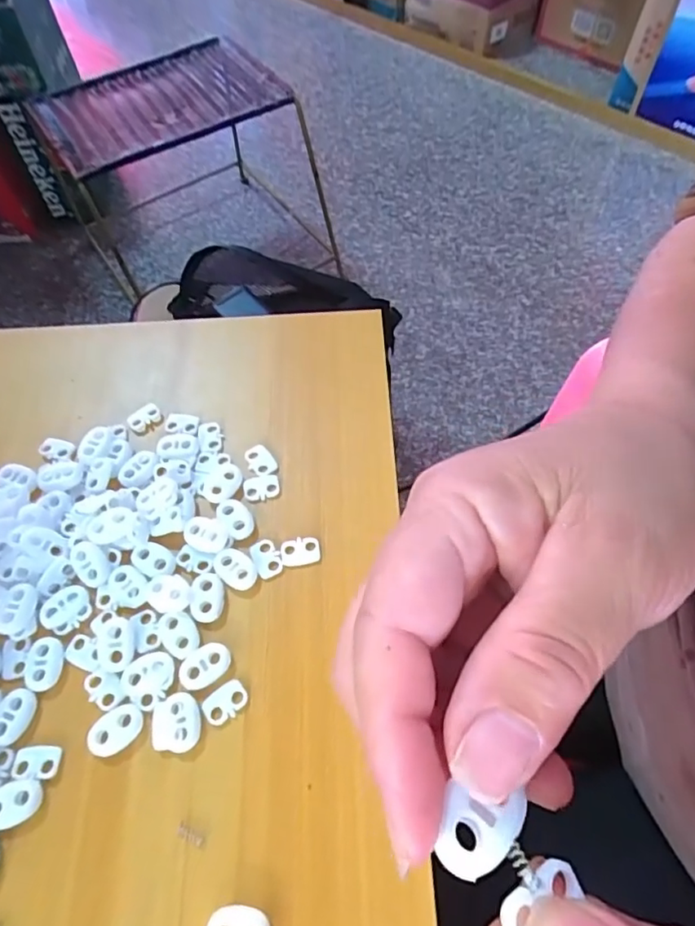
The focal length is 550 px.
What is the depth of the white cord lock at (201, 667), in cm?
24.0
